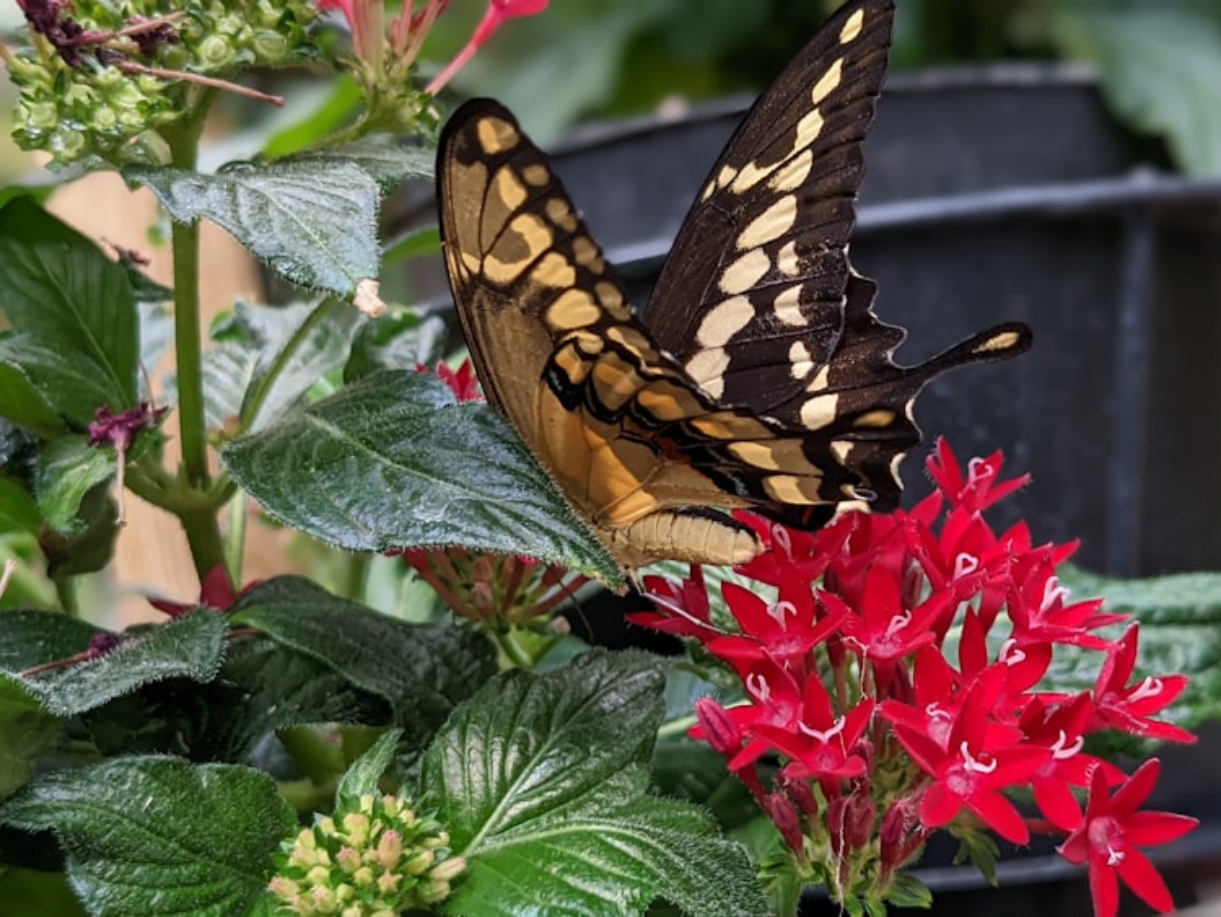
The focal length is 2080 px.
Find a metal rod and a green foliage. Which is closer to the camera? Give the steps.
Metal rod: pixel (1083, 204), depth ~ 50.0 cm
Green foliage: pixel (409, 476), depth ~ 30.4 cm
Depths: 30.4 < 50.0
Answer: green foliage
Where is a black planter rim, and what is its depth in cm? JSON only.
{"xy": [894, 85], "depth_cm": 55.6}
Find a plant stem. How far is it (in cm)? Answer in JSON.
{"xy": [191, 346], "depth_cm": 33.7}
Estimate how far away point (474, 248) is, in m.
0.304
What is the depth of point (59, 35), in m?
0.302
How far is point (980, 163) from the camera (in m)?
0.572
